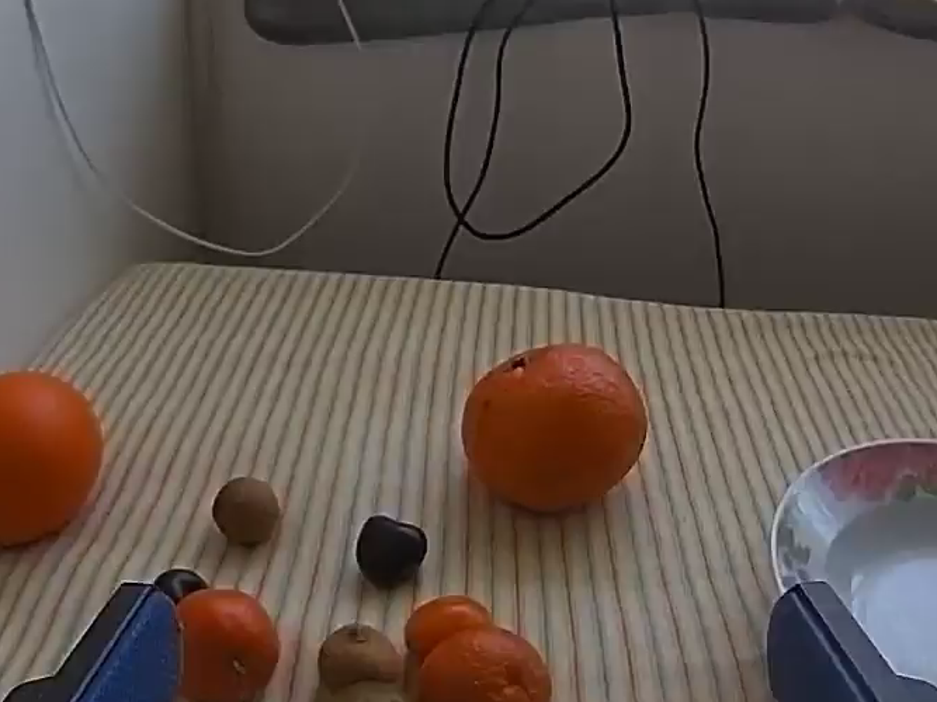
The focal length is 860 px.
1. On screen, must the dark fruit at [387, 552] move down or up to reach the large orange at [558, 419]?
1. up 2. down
1
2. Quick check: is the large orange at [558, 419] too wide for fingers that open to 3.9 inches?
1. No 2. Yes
1
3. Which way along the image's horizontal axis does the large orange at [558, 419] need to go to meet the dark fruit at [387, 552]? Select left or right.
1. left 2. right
1
